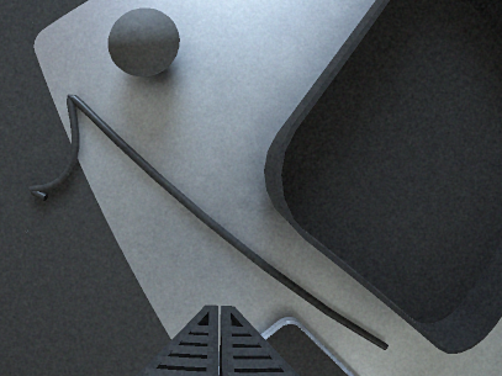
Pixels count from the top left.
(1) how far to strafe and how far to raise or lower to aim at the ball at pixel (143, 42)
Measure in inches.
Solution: 1.5 in left; 3.9 in up.
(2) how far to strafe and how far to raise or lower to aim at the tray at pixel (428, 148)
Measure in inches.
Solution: 5.4 in right; 1.9 in up.
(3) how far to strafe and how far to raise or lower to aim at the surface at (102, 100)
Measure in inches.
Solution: 2.9 in left; 2.7 in up.
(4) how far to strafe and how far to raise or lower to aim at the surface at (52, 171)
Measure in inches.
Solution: 4.3 in left; 1.0 in up.
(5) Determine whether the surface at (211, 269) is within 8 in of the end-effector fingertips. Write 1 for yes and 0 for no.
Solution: 1
